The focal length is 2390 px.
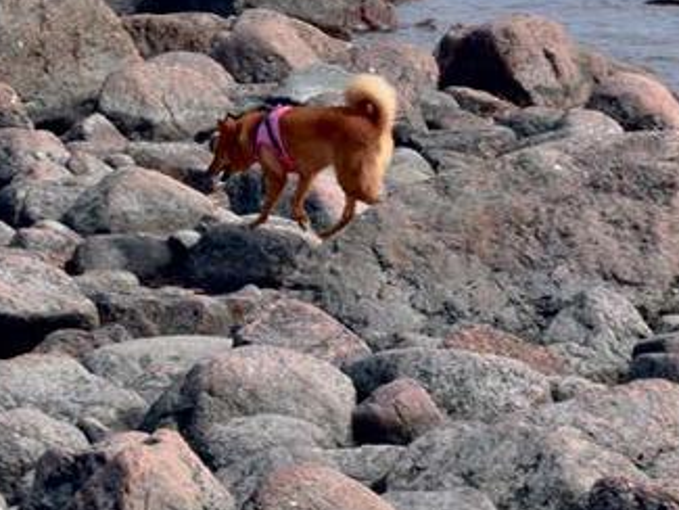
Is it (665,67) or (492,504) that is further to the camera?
(665,67)

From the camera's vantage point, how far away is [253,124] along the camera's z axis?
610 inches

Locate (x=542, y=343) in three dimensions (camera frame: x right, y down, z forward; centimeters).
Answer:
(105, 46, 1268)

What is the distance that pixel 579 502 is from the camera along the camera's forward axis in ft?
29.0

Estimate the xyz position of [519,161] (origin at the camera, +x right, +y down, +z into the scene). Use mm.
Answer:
(1028, -536, 13984)

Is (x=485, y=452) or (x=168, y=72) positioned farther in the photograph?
(x=168, y=72)

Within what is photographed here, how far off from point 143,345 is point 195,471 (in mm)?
3281

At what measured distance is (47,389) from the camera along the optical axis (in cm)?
1041

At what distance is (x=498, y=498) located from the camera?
8915 mm

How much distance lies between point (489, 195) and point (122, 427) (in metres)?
4.07

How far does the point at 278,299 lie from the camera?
12.9m

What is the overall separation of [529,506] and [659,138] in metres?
5.59

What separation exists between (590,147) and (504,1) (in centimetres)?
2801

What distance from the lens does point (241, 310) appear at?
42.2 feet

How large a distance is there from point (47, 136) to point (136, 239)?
3619 millimetres

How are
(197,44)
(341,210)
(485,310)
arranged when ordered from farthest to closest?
(197,44), (341,210), (485,310)

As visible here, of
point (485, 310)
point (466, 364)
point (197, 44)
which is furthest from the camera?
point (197, 44)

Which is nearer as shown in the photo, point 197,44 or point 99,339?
point 99,339

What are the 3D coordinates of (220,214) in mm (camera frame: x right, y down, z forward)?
(-774, -266, 15610)

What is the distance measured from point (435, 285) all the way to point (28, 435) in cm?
417

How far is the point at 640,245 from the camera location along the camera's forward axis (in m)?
13.7

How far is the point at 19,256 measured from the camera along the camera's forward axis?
41.8 feet

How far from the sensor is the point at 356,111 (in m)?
14.7
